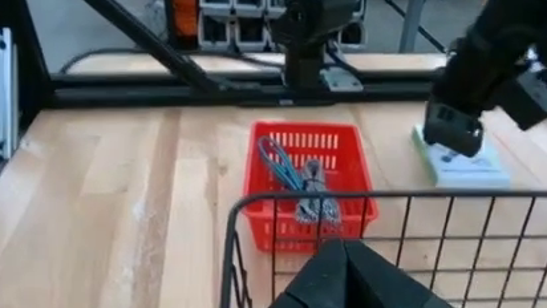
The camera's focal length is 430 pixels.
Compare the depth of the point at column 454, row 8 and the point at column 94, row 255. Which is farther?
The point at column 454, row 8
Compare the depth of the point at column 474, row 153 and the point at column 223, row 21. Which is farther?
The point at column 223, row 21
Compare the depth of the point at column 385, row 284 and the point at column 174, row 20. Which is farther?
The point at column 174, row 20
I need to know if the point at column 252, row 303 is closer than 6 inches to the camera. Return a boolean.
False
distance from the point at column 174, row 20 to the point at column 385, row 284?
Approx. 103.9 inches
